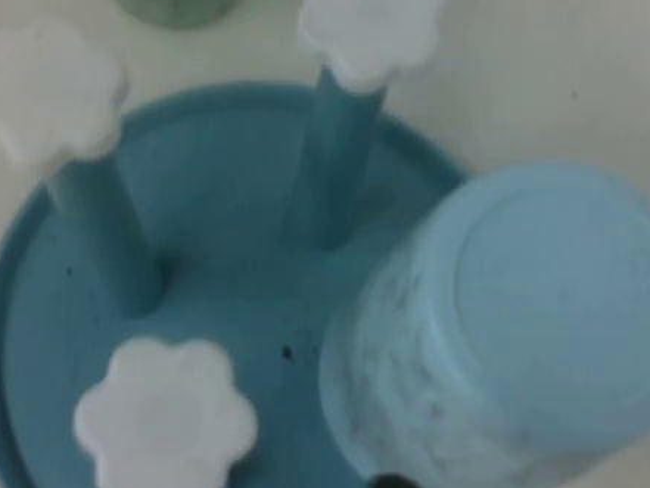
The camera depth at the cup near (519, 344) is 17.8 cm.
The point at (246, 3) lies at roughly 36.2 cm from the camera.
Compared with the point at (78, 67), the point at (224, 348) is farther from the lens by 13.0 cm.
Out of the point at (292, 36) and the point at (332, 105), the one further from the camera is the point at (292, 36).
Of the point at (305, 186) and the point at (417, 109), nearest the camera position is the point at (305, 186).
